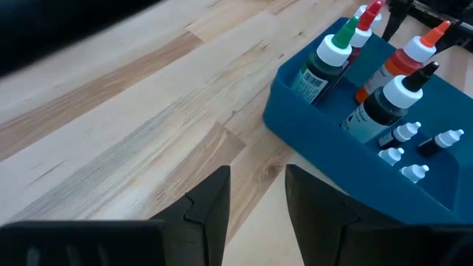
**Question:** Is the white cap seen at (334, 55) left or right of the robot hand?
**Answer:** right

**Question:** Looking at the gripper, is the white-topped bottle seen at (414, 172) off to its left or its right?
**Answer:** right

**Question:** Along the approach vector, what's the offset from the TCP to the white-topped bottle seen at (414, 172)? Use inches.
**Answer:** 5 inches

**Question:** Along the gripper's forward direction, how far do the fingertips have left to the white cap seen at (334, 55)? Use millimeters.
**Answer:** 130 millimeters

